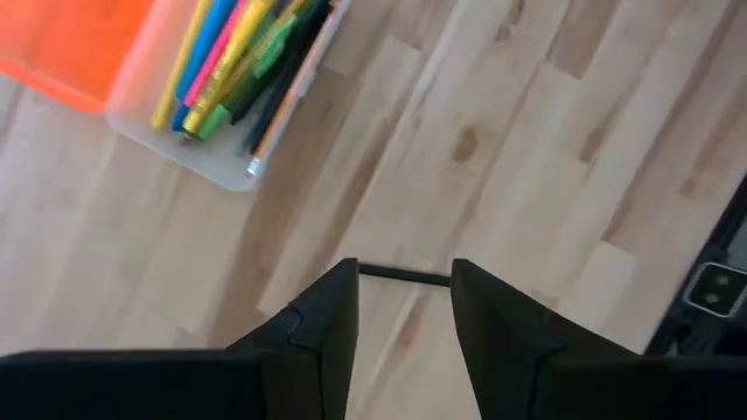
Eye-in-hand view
> Teleop check — nudging the hand 20 cm forward, would it still be short of the yellow marker at (161,114)?
yes
> Does the pink pencil at (224,36) lie closer than 60 cm to the tips of the claw?
yes
> Does the yellow highlighter at (206,104) sit on the left-hand side of the gripper in this picture?
yes
